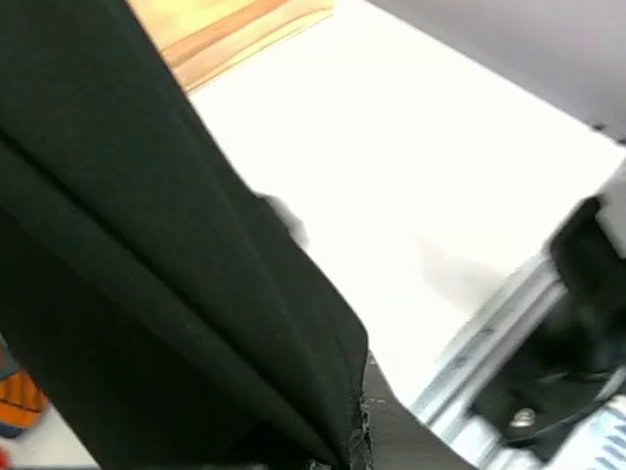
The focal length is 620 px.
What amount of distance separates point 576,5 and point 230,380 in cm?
67.8

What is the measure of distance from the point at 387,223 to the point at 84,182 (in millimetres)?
477

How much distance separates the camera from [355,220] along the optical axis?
1.796ft

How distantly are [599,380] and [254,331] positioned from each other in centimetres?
42.9

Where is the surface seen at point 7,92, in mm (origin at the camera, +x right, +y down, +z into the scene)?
(-36, -16, 75)

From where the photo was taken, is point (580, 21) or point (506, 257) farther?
point (580, 21)

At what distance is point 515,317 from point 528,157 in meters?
0.189

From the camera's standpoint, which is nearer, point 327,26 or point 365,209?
point 365,209

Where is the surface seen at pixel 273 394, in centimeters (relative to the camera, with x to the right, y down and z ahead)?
(-0.6, 2.3, 8.7)

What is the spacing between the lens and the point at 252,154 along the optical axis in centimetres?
59.5

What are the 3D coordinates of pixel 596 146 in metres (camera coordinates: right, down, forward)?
(0.282, -0.089, 0.616)

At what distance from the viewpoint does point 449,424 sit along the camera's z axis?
43.0 centimetres

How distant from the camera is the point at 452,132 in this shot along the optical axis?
62.2cm

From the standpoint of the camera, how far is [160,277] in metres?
0.082

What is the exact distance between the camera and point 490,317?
487 millimetres

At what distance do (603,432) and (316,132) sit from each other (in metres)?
0.371

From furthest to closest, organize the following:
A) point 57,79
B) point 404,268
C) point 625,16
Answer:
point 625,16, point 404,268, point 57,79

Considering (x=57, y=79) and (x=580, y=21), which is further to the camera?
(x=580, y=21)

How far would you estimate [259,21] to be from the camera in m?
0.664

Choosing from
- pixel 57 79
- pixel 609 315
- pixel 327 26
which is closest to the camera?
pixel 57 79

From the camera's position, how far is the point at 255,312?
0.085 m

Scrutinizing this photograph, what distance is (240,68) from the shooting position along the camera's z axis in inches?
26.44
